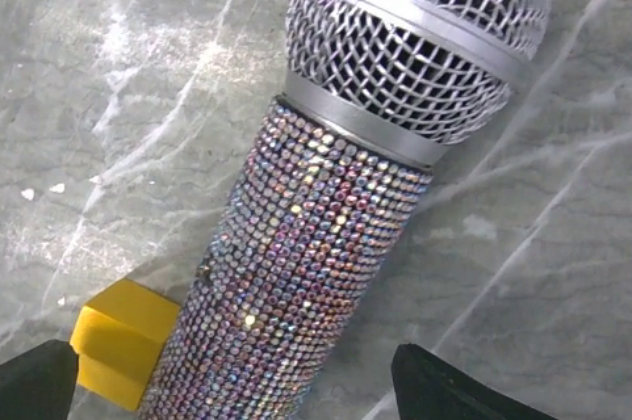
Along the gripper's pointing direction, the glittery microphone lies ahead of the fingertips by 1.1 centimeters.
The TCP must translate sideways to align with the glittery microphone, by 3.3 centimeters right.
